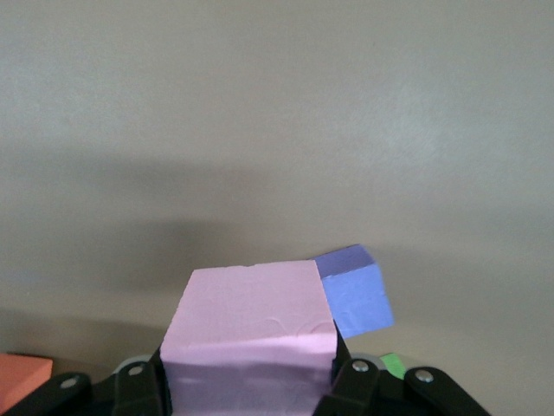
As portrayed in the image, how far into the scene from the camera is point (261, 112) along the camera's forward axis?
311 mm

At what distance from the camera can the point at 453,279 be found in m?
0.34

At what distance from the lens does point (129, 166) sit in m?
0.32

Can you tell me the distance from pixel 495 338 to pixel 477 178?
0.570 ft

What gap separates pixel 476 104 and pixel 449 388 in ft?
0.95

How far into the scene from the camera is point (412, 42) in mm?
299

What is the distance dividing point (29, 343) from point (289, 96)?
0.38 m

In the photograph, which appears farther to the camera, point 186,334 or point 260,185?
point 260,185

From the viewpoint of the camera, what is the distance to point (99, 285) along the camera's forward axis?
0.34 m

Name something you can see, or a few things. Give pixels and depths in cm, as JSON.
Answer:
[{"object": "pink block", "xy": [250, 334], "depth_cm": 11.4}, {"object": "green cube", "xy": [395, 362], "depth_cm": 34.4}, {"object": "purple block", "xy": [357, 292], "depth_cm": 28.2}, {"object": "orange block", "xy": [22, 380], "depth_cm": 30.9}]

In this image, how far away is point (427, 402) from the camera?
0.09 meters

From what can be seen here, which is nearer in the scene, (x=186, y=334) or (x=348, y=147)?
(x=186, y=334)

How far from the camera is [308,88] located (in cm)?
30.7

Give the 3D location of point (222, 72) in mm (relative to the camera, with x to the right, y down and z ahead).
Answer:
(-52, -125, 305)

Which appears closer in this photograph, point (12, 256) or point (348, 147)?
point (348, 147)

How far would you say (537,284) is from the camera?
0.34m

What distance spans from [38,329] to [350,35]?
0.43 metres

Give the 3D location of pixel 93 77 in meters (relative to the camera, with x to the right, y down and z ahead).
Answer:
(-0.171, -0.122, 0.307)
